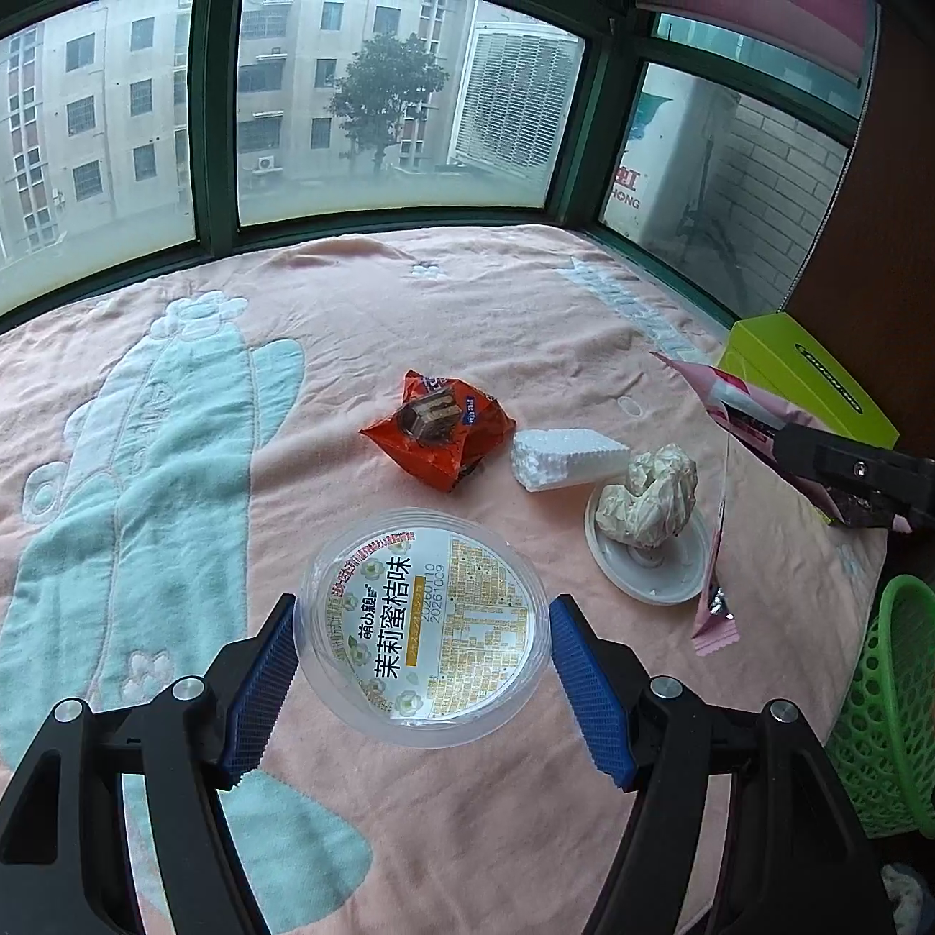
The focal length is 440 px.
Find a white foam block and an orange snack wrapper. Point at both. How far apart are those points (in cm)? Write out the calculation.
White foam block: pixel (550, 459), depth ≈ 24.1 cm
Orange snack wrapper: pixel (446, 423), depth ≈ 26.8 cm
Difference across the image ≈ 6.2 cm
Depth difference = 26.8 - 24.1 = 2.7 cm
Distance = √(difference across the image² + depth difference²) = √(6.2² + 2.7²) = 6.8 cm
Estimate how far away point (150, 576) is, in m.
0.21
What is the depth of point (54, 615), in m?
0.18
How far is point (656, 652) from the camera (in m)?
0.22
